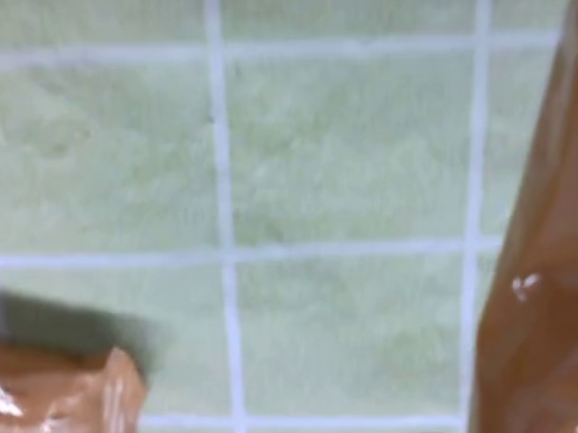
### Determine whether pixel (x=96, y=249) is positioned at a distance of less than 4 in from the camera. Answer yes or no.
no

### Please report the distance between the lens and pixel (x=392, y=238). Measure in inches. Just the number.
8.1

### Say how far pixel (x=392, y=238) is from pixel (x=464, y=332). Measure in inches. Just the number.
1.0

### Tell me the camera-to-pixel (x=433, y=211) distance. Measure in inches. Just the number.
8.0

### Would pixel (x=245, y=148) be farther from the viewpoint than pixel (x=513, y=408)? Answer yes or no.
yes

